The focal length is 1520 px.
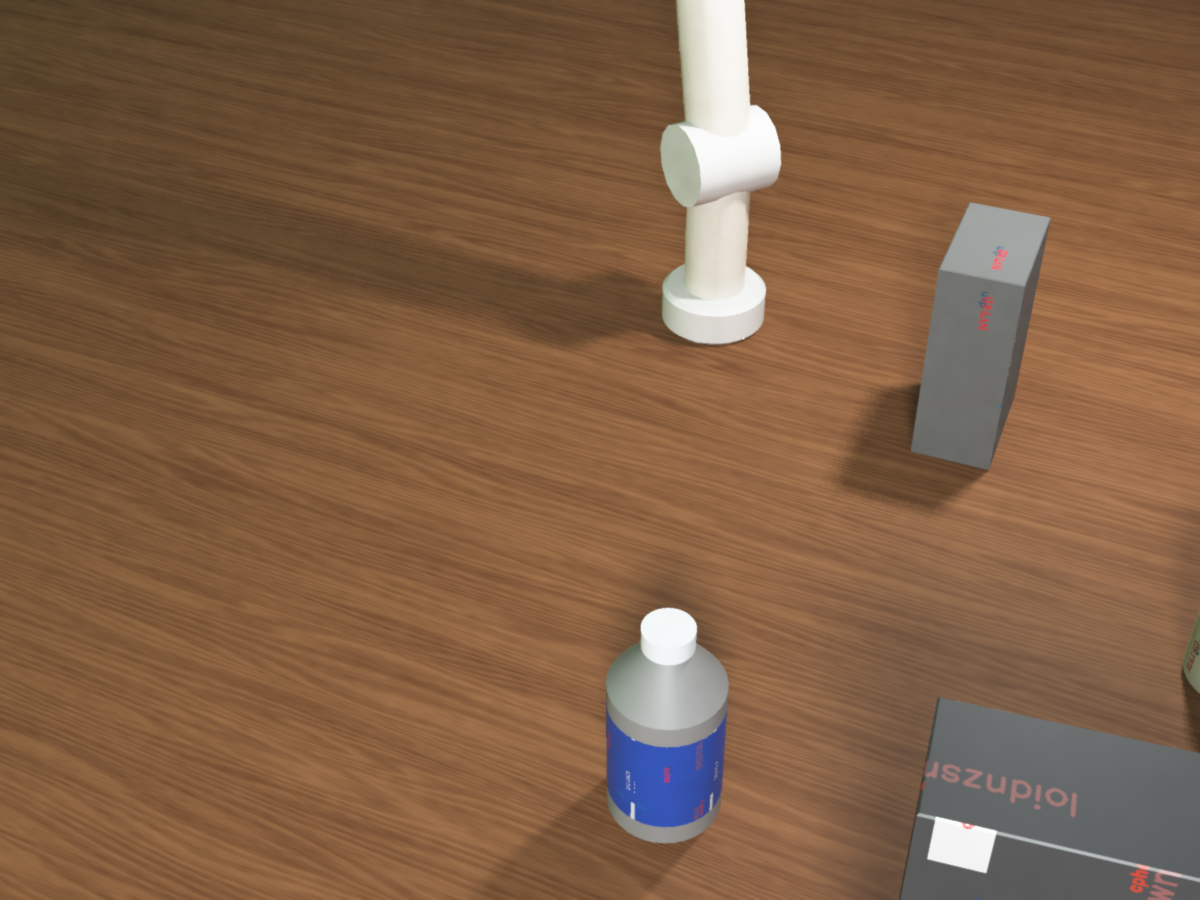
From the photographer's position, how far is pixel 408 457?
115.8 centimetres

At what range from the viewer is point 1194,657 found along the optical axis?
0.95 meters

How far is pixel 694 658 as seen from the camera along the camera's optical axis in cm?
82.4

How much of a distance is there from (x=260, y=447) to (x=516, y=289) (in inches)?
11.41

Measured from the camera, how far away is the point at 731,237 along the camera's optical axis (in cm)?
122.5

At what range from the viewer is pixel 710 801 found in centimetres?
87.3

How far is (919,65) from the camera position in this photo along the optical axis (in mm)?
1691

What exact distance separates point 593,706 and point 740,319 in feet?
1.37

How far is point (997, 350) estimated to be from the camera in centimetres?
107.5

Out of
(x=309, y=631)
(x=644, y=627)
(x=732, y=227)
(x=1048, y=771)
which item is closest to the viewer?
(x=1048, y=771)

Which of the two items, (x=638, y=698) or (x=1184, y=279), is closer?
(x=638, y=698)

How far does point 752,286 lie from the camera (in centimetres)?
127.6

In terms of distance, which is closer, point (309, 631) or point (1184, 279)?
point (309, 631)

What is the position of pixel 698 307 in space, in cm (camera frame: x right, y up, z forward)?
(8.1, 11.7, 125.2)

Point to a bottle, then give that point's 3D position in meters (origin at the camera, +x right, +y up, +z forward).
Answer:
(665, 731), at (0.035, -0.152, 0.818)

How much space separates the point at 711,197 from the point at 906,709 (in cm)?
44.2

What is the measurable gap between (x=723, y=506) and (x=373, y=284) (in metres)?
0.42

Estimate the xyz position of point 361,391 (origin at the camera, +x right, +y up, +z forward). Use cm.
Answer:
(-19.2, 4.7, 122.4)
